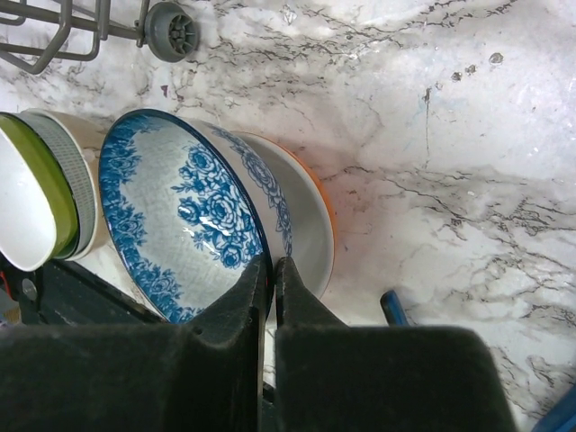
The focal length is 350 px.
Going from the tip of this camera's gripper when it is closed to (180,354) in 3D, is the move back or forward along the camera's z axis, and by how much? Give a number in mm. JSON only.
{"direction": "back", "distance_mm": 113}

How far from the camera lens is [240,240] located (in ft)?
0.627

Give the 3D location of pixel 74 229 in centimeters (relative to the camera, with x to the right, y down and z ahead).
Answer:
(-14.9, 0.8, 24.0)

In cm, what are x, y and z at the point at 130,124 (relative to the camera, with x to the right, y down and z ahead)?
(-7.4, -4.4, 16.3)

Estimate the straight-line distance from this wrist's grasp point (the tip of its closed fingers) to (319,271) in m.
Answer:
0.042

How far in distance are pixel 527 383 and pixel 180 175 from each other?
233 millimetres

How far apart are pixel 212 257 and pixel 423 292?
131 millimetres

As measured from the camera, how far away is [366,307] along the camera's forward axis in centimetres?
24.0

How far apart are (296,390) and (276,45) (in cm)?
23.2

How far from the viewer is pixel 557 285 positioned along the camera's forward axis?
0.610ft

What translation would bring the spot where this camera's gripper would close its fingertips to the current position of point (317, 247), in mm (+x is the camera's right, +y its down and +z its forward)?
(19, -5, 33)

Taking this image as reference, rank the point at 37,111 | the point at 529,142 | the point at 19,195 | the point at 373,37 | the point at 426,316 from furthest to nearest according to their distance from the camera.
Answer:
the point at 19,195 > the point at 37,111 > the point at 426,316 > the point at 373,37 > the point at 529,142

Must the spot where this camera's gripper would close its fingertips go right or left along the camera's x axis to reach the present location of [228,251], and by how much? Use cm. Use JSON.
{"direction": "left", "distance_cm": 2.9}

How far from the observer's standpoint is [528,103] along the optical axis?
17.3 cm

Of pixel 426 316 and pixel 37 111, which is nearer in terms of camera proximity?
pixel 426 316

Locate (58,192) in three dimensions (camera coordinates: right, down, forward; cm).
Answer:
(-14.9, -1.7, 22.4)

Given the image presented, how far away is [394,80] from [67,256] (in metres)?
0.258

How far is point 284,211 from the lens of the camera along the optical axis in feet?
0.494

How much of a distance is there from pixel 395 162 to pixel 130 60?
0.227m

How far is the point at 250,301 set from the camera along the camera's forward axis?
3.68 inches

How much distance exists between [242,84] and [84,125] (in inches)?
4.80

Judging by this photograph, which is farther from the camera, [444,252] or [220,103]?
[220,103]

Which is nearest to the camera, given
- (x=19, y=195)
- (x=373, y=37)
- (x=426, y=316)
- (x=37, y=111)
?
(x=373, y=37)

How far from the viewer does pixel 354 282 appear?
0.240 meters

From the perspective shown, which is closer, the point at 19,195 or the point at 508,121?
the point at 508,121

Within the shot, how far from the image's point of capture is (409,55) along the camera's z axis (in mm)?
192

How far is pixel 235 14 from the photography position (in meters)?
0.232
